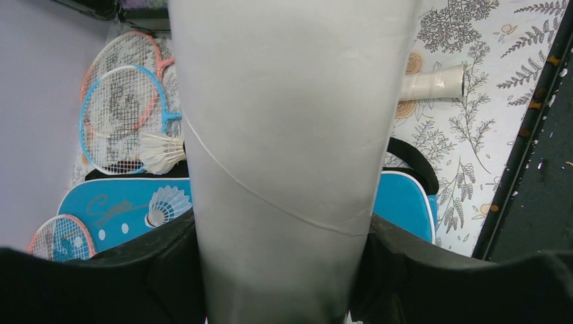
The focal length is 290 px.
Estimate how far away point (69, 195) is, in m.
0.567
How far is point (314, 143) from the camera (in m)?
0.062
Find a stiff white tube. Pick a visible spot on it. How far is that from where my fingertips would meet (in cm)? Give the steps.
Where the fingertips would meet: at (283, 201), depth ≈ 14.9 cm
Stiff white tube: at (434, 84), depth ≈ 27.8 cm
Forward = object depth − fingertip depth = 27.8 − 14.9 = 12.9 cm
Right of the fingertips ≈ 14.4 cm
Down from the fingertips ≈ -9.6 cm
Total distance = √(forward² + right² + down²) = √(12.9² + 14.4² + (-9.6)²) = 21.6 cm
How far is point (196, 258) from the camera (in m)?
0.097
